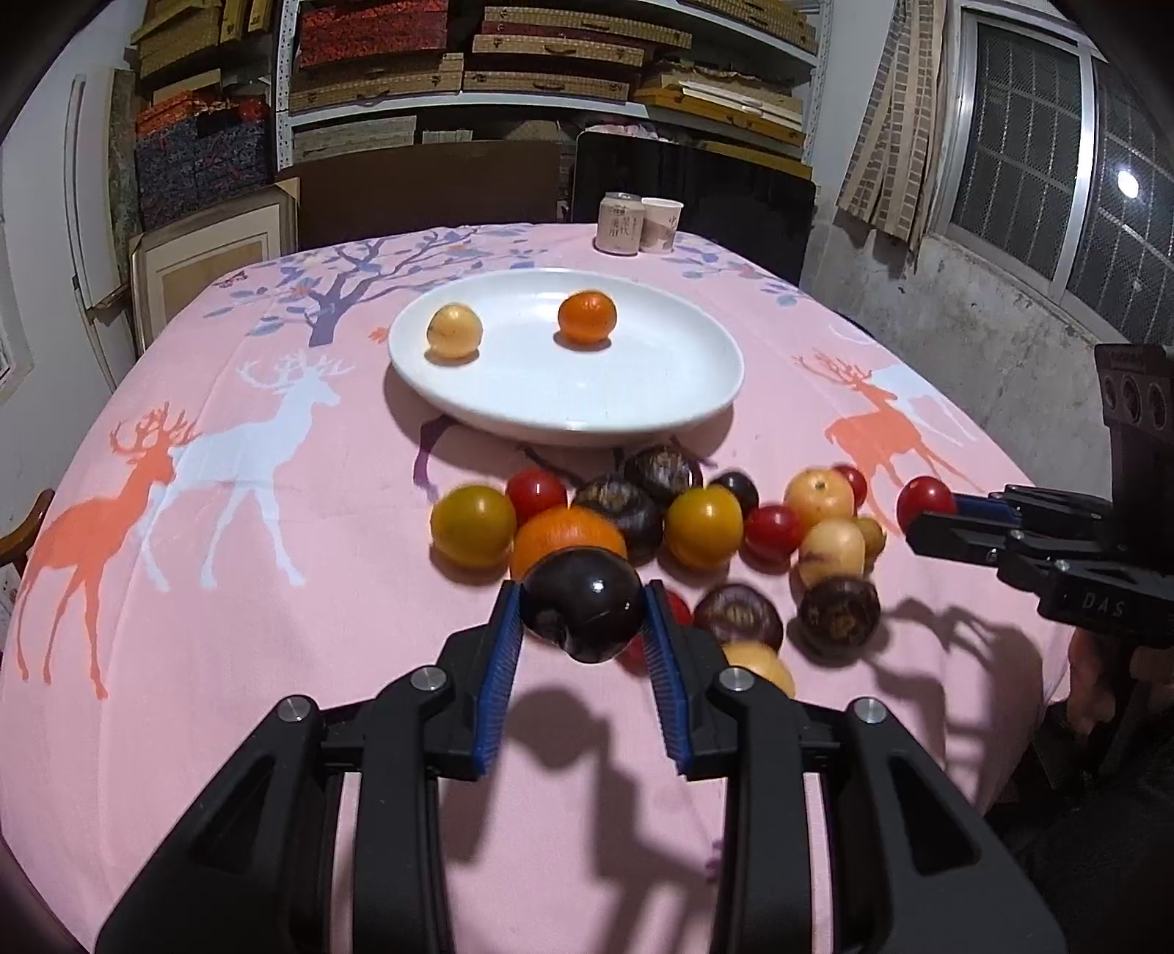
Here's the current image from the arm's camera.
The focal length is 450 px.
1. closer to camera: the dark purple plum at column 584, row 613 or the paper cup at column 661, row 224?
dark purple plum
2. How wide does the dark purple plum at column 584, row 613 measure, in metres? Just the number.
0.032
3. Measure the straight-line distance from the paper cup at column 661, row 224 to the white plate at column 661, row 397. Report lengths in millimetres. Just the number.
442
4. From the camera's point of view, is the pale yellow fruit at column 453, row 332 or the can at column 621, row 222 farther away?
can
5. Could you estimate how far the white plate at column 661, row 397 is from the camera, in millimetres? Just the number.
308
